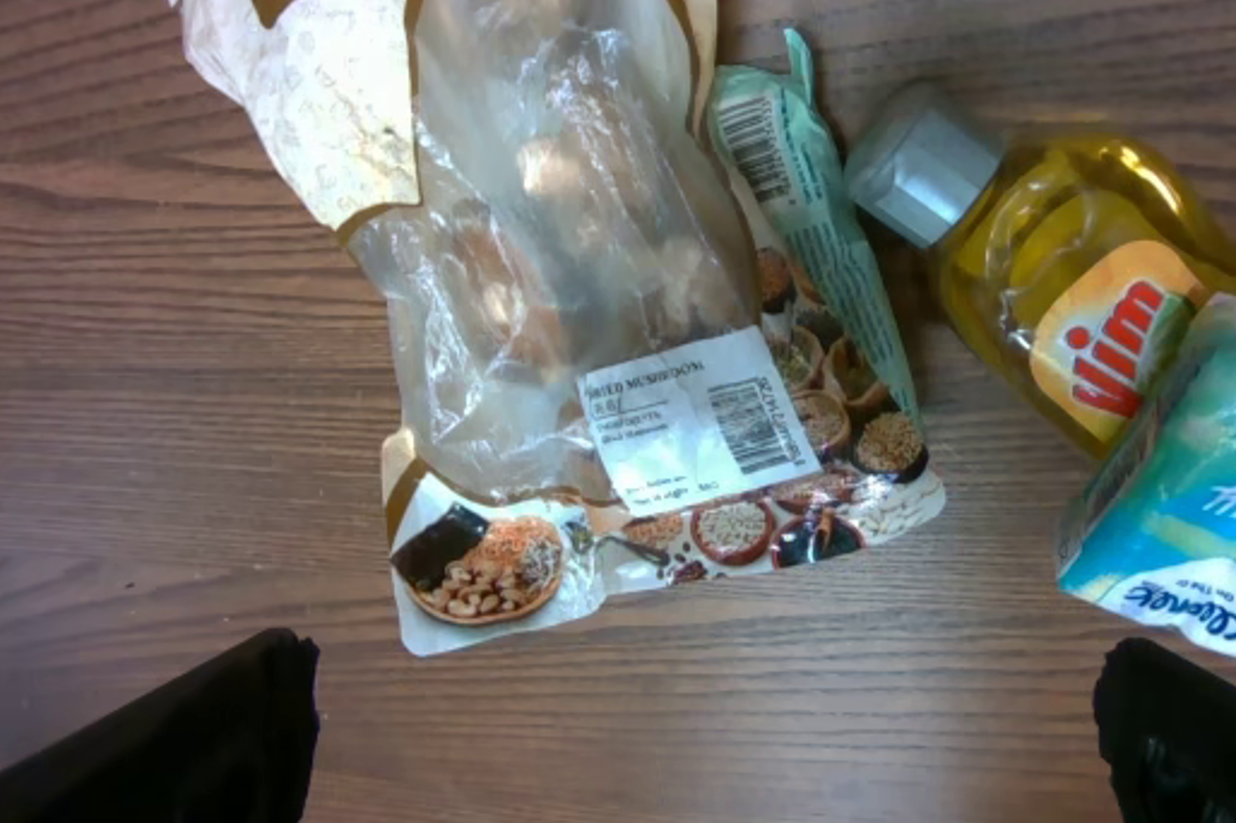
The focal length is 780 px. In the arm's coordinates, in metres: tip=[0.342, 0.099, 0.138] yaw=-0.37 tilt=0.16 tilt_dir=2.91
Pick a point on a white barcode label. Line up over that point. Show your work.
White barcode label: at (693, 417)
Spot straight below the gripper: (789, 385)
Gap right in the picture ≈ -0.021 m
Gap up in the picture ≈ -0.010 m
Picture right, in the arm's axes = (cos(yaw), sin(yaw)) = (cos(-0.37), sin(-0.37)) = (0.932, -0.362)
Picture up, in the arm's axes = (-sin(yaw), cos(yaw)) = (0.362, 0.932)
Move = gap right × picture right + gap up × picture up = -0.021 × (0.932, -0.362) + (-0.010) × (0.362, 0.932) = (-0.023, -0.002) m
New position = tip + move = (0.342, 0.099) + (-0.023, -0.002) = (0.319, 0.097) m
Length of the move = √((-0.023)² + (-0.002)²) = 0.023 m
Lined up before the move (within 0.02 m)? 0.023 ≥ 0.02, so no
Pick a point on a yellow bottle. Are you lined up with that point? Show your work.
Yellow bottle: at (1083, 256)
Spot straight below the gripper: (789, 385)
Gap right in the picture ≈ 0.060 m
Gap up in the picture ≈ 0.026 m
Picture right, in the arm's axes = (cos(yaw), sin(yaw)) = (cos(-0.37), sin(-0.37)) = (0.932, -0.362)
Picture up, in the arm's axes = (-sin(yaw), cos(yaw)) = (0.362, 0.932)
Move = gap right × picture right + gap up × picture up = 0.060 × (0.932, -0.362) + 0.026 × (0.362, 0.932) = (0.065, 0.003) m
New position = tip + move = (0.342, 0.099) + (0.065, 0.003) = (0.407, 0.102) m
Length of the move = √(0.065² + 0.003²) = 0.065 m
Lined up (within 0.02 m)? 0.065 ≥ 0.02, so no
